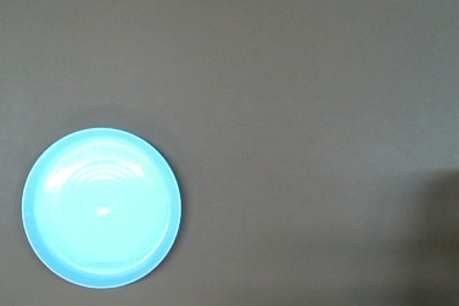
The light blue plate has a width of 18 cm.
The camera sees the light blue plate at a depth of 56 cm.
